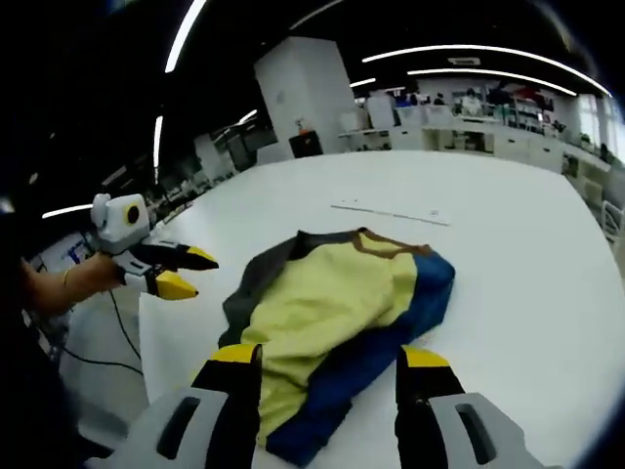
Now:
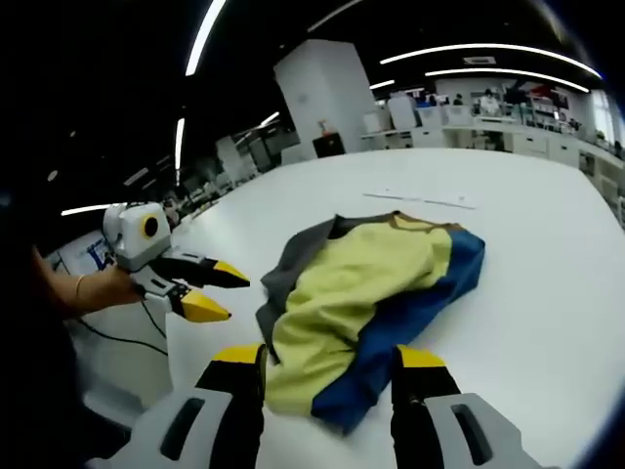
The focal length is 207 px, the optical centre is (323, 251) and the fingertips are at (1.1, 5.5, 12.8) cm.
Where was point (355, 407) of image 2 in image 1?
[306, 447]
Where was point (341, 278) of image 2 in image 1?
[296, 316]
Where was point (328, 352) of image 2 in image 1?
[280, 393]
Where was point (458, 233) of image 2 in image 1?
[426, 258]
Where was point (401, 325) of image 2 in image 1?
[354, 372]
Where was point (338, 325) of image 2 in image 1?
[286, 373]
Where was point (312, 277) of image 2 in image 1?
[266, 312]
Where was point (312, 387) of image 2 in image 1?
[266, 426]
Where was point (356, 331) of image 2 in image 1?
[306, 377]
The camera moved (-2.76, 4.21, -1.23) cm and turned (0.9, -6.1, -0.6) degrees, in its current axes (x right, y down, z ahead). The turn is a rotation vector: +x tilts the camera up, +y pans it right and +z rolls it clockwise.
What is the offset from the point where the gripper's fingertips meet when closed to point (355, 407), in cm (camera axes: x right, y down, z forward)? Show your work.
Same point in image 1: (306, 447)
Lens distortion: too large to triangulate
Estimated depth ≈ 11.9 cm
Right of the camera ≈ 2.3 cm
Down from the camera ≈ 11.3 cm
Offset = (right, down, depth) - fingertips = (2.3, 11.3, 11.9) - (1.1, 5.5, 12.8) = (1.2, 5.8, -0.9) cm
If I closed now, would that point be between the fingertips? no
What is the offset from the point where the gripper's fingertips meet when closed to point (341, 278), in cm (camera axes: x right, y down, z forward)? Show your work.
Same point in image 1: (296, 316)
Lens distortion: small
Without the rotation = (296, 316) rotated by (-0.9, 6.1, 0.6) degrees = (317, 319)
Parallax in y = 319 - 278 = 41 px
Pixels from centre = 319 - 251 = 68 px
Depth = (focal length · move down - pixels from centre · move ahead) / parallax = (207 · 4.21 - 68 · (-1.23)) / 41 = (871.47 - (-83.64)) / 41 = 955.11 / 41 = 23.3 cm
Right of the camera = (x - centre x) · depth / focal length = (341 - 323) · 23.3 / 207 = 2.0 cm
Down from the camera = (y - centre y) · depth / focal length = (278 - 251) · 23.3 / 207 = 3.0 cm
Offset = (right, down, depth) - fingertips = (2.0, 3.0, 23.3) - (1.1, 5.5, 12.8) = (0.9, -2.5, 10.5) cm
If I closed now, would that point be between the fingertips? no
